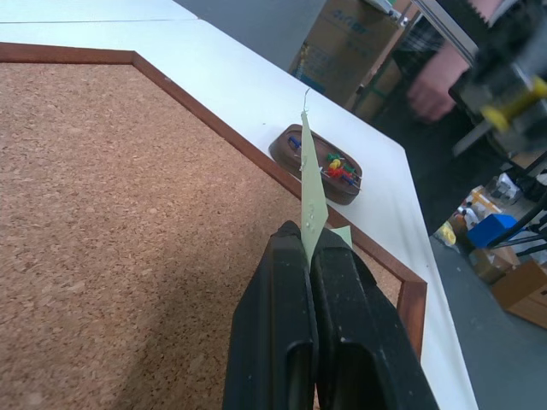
Operator: Quick one: the spot at [235, 167] or the spot at [407, 264], which is farther out from the camera? Reply in plain English.
Robot: Of the spot at [407, 264] and the spot at [235, 167], the camera is farther from the spot at [407, 264].
Operator: Quick one: the spot at [44, 59] or the spot at [14, 231], which is farther out from the camera? Reply in plain English.
Robot: Of the spot at [14, 231] and the spot at [44, 59], the camera is farther from the spot at [44, 59].
Operator: Quick one: the spot at [5, 360] or the spot at [19, 74], which is farther out from the camera? Reply in plain English.
Robot: Of the spot at [19, 74] and the spot at [5, 360], the camera is farther from the spot at [19, 74].
Operator: How far back from the lens is the spot at [379, 266]? Reply in plain English.
Robot: The spot at [379, 266] appears at a camera distance of 0.230 meters.
Operator: Length of the straight line joining the spot at [379, 266] and the spot at [407, 264]? Reply in plain English.
Robot: From the spot at [379, 266] to the spot at [407, 264] it is 0.055 meters.
